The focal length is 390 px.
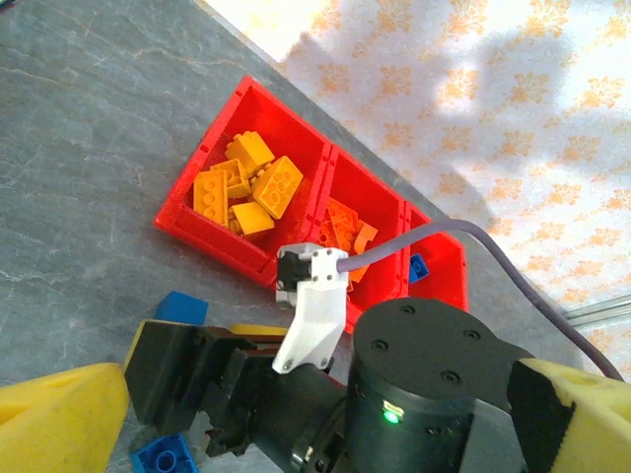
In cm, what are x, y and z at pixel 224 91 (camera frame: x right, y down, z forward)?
(-10.9, -18.5, 48.8)

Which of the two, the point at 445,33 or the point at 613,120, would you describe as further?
the point at 613,120

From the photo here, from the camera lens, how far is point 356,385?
5.79 inches

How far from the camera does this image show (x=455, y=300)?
1.594 ft

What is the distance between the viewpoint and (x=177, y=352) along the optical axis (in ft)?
0.679

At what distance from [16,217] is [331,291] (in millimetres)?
248

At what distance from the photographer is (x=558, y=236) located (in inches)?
29.21

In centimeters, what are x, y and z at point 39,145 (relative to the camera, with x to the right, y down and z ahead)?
(-22.7, -7.7, 32.1)

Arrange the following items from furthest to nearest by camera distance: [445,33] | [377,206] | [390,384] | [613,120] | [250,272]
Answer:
1. [613,120]
2. [445,33]
3. [377,206]
4. [250,272]
5. [390,384]

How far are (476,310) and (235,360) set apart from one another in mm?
540

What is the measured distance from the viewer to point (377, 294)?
417 millimetres

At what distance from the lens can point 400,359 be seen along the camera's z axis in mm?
140

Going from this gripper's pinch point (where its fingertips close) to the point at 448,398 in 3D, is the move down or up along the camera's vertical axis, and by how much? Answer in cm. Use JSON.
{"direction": "down", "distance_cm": 1.8}

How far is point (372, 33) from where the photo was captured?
54.3 cm

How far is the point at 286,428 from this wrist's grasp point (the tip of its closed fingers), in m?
0.127

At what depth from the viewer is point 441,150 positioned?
65.7cm

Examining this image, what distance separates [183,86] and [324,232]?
9.30 inches

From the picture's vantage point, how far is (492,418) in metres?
0.125

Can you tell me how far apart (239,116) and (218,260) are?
0.164 metres

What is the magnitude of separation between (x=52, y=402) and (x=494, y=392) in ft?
0.409

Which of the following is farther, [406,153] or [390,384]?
[406,153]

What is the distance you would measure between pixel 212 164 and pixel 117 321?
194 mm

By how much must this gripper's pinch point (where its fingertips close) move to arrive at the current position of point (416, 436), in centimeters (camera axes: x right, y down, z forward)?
(3.6, 3.5, 4.1)

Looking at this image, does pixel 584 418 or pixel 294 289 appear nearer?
pixel 584 418

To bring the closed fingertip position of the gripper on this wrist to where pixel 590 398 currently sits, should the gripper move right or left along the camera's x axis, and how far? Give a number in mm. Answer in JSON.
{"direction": "right", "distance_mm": 49}

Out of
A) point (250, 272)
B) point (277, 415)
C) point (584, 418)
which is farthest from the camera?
point (250, 272)

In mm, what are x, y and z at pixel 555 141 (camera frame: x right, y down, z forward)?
(385, -151, 604)
